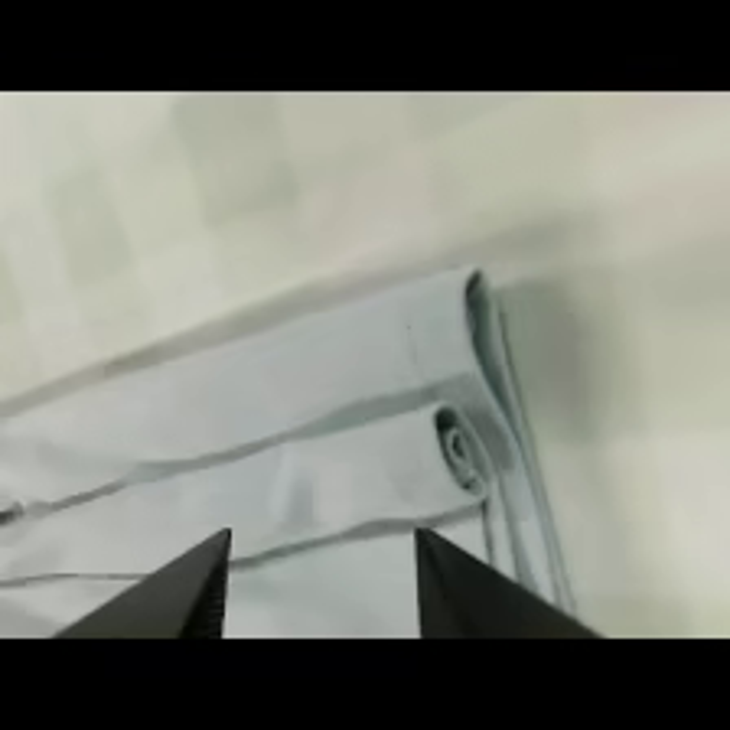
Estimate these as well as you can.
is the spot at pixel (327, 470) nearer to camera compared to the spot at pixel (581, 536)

No

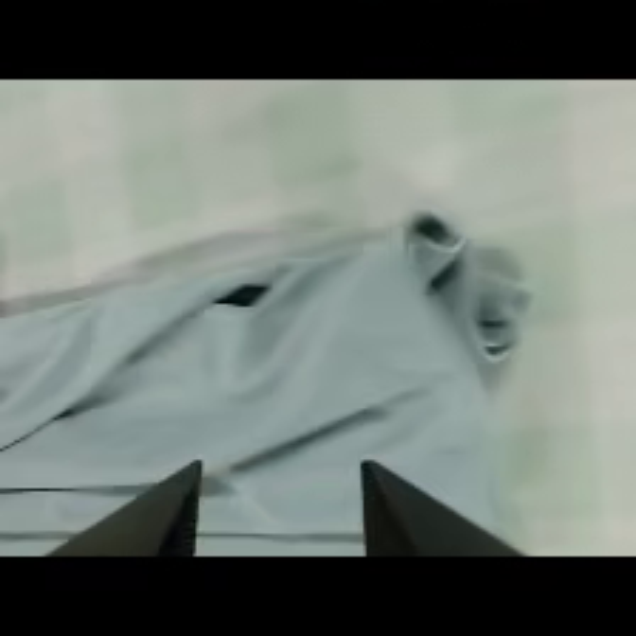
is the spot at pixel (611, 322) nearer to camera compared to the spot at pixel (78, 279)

Yes

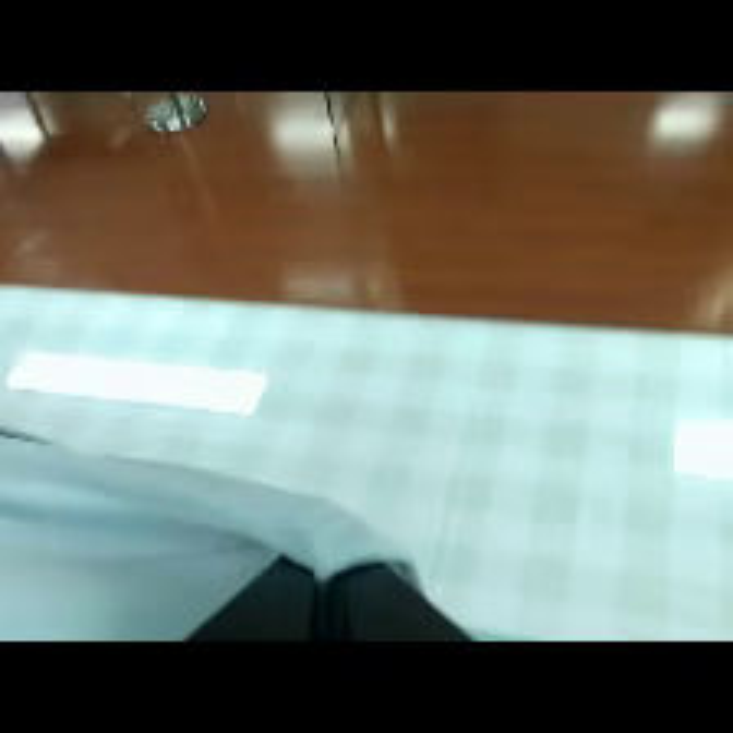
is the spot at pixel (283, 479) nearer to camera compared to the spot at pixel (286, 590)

No

